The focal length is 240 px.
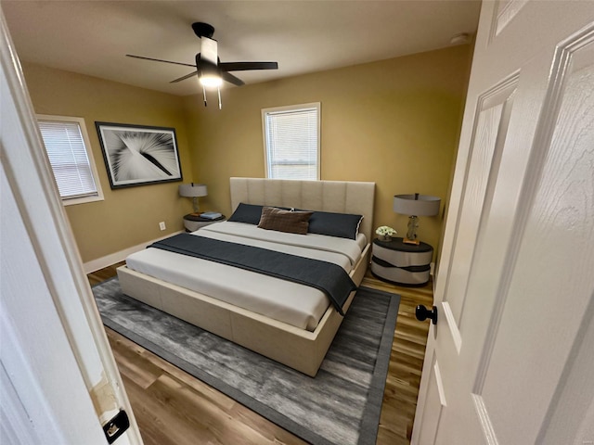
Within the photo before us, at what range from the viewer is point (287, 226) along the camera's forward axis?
307 centimetres

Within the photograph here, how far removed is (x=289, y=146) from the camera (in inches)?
139

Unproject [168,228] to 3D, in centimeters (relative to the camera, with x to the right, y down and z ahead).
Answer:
(-228, 11, 419)

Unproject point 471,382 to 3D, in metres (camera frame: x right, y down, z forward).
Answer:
(0.39, 0.36, 0.52)

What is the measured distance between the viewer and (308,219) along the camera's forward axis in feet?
10.2

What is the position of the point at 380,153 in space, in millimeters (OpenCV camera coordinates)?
(1042, -867, 2959)

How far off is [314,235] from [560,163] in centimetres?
264

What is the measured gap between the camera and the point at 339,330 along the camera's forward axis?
6.78 feet

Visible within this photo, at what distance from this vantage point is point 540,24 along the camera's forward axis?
0.39m

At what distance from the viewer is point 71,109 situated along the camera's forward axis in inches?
112

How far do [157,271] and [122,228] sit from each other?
1845 millimetres

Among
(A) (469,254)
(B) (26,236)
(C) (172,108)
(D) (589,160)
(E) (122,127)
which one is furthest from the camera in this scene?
(C) (172,108)

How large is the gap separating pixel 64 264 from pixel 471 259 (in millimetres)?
898

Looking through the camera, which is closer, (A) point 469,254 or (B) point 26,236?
(B) point 26,236

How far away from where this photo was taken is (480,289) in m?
0.54

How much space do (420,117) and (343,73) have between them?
1073 mm

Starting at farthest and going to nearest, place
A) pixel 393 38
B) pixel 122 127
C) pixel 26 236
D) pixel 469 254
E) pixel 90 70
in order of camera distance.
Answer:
1. pixel 122 127
2. pixel 90 70
3. pixel 393 38
4. pixel 469 254
5. pixel 26 236

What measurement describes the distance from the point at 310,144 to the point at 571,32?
3171mm

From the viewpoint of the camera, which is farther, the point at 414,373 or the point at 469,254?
the point at 414,373

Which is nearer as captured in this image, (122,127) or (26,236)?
(26,236)

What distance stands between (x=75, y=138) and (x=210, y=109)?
1.84 metres

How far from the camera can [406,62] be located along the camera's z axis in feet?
8.50

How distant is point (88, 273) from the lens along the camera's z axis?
318 cm
